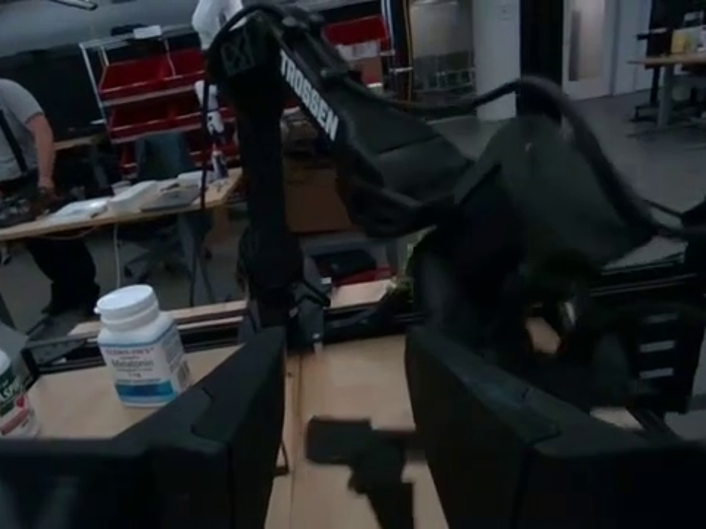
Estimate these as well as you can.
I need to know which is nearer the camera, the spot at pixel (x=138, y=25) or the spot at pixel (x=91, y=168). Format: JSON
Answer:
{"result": "spot at pixel (x=91, y=168)"}
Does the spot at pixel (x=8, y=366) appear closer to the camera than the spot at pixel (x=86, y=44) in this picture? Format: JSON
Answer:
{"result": true}
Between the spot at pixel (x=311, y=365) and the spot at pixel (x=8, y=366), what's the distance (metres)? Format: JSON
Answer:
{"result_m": 0.39}
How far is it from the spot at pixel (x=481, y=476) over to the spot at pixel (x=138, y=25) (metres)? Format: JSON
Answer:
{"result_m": 5.19}
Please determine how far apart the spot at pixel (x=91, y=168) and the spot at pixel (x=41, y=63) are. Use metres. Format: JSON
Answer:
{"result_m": 1.75}
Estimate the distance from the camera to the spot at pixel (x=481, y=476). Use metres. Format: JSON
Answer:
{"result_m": 0.07}
